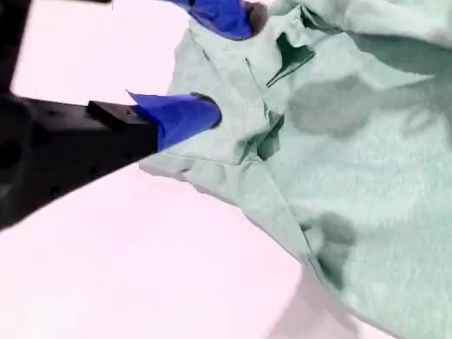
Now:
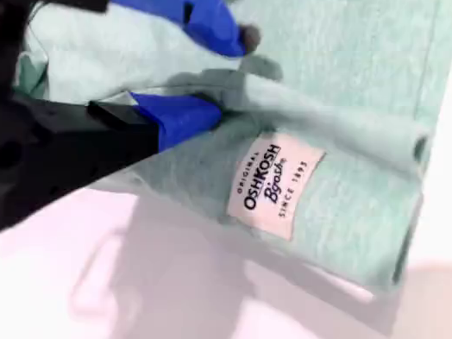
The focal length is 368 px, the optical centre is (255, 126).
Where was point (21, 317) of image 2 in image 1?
[269, 282]
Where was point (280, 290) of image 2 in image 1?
out of view
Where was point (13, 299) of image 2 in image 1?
[256, 267]
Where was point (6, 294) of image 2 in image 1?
[246, 264]
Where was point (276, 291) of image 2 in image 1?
out of view
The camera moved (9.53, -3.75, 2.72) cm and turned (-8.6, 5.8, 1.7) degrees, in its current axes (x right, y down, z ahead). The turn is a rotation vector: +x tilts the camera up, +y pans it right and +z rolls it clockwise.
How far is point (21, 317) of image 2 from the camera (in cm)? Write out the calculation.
Match in image 1: (269, 282)
Lens distortion: too large to triangulate
Depth by eye ≈ 17.3 cm
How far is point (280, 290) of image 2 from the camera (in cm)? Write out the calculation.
Match in image 1: out of view, so can't triangulate
Depth by eye ≈ 10.6 cm
